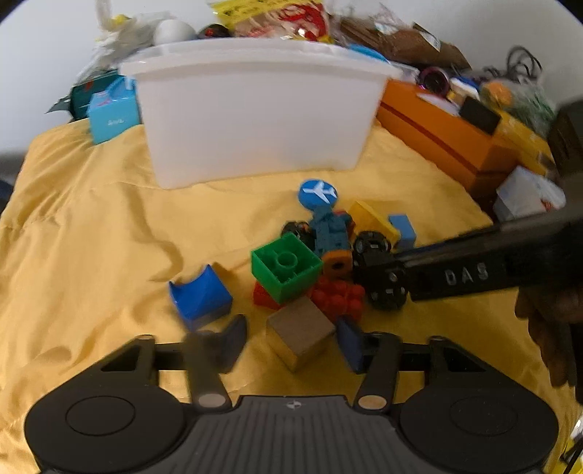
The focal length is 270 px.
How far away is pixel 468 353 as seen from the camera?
7.7 cm

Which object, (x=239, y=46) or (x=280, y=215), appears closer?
(x=280, y=215)

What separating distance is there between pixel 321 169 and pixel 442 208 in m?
0.152

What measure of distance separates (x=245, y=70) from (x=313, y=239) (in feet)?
0.493

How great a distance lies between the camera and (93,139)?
0.991 ft

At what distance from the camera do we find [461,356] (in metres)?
0.076

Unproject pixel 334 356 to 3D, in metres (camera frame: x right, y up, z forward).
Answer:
(0.027, -0.062, 0.163)

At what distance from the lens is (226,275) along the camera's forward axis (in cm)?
19.3

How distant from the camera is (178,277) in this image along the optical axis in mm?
179

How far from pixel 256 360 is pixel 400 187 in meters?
0.252

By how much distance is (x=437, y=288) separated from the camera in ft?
0.426

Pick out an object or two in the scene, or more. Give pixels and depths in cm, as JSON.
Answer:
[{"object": "yellow cloth", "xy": [91, 237], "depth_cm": 19.1}, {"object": "green brick", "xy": [286, 266], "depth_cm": 15.9}, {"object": "white bin", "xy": [255, 120], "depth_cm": 22.8}, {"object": "blue arch block", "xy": [200, 299], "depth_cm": 16.4}, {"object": "brown wooden cube", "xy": [301, 337], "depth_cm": 14.2}, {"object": "orange box", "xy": [437, 135], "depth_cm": 34.5}]

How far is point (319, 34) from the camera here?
42.4cm

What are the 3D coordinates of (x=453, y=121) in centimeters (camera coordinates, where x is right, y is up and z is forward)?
(23.8, 20.1, 30.9)

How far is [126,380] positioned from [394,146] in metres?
0.432

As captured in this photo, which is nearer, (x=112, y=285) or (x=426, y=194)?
(x=112, y=285)

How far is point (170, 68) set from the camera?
157mm

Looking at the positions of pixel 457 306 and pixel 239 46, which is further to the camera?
pixel 239 46
